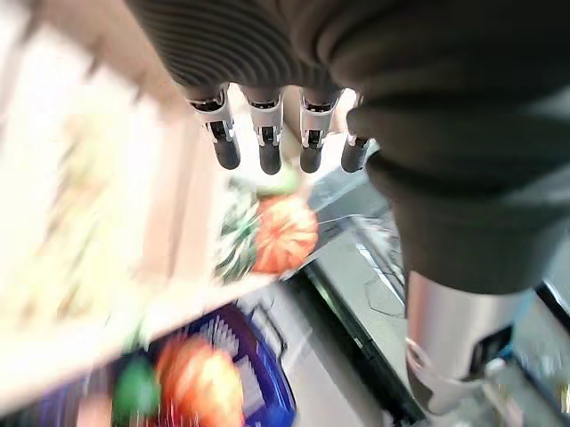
The spot at (223, 269) from the spot at (473, 328), distance?
A: 0.469 meters
B: 0.872 meters
-> A
Could you estimate how far the spot at (473, 328) is from the camera?
A: 0.069 meters
B: 0.393 meters
C: 0.123 meters
D: 0.220 meters
-> A
Is the spot at (131, 391) further away from the camera than the spot at (44, 140)?
A: No
B: Yes
-> B
Work out how far the spot at (516, 115) is from the spot at (44, 140).
A: 0.418 meters
B: 0.636 meters
-> A
Need depth of the spot at (223, 269) from the camera.
A: 0.898 meters
B: 0.505 meters
-> B
